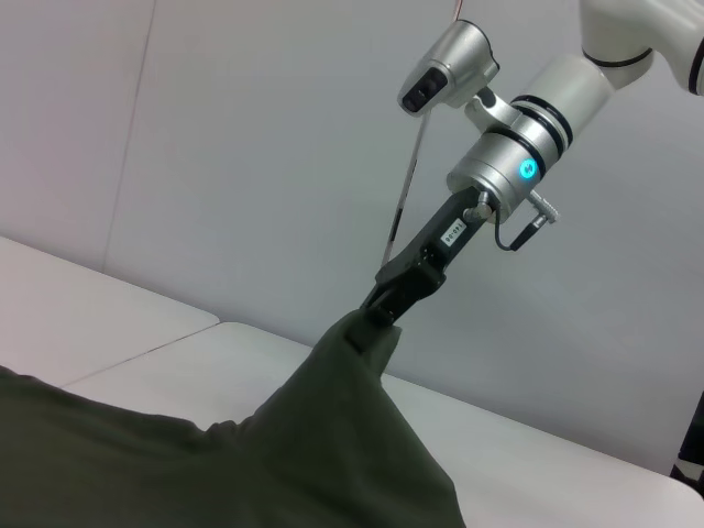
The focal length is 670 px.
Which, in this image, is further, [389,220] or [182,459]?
[389,220]

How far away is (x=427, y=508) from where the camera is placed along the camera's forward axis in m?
0.498

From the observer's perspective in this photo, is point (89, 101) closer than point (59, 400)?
No

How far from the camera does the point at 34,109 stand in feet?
2.949

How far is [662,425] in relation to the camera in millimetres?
768

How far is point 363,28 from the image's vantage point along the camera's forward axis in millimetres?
791

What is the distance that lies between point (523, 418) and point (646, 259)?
232 mm

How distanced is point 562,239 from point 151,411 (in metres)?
0.484

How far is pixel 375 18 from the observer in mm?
787

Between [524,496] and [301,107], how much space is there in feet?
1.651

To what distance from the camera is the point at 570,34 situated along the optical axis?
2.440ft

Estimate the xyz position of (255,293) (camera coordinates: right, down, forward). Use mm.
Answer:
(-115, 33, 866)

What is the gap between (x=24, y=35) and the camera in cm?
88.5

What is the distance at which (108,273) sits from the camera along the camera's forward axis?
911mm

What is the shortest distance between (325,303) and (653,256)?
0.384 meters

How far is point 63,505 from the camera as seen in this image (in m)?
0.414

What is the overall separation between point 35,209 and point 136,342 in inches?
13.24

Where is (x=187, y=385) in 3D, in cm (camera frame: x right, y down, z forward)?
(-14.9, 11.2, 63.9)

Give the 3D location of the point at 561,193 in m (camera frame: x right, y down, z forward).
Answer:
(0.246, -0.084, 0.764)

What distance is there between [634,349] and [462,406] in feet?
0.667

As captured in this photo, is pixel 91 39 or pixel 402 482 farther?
pixel 91 39
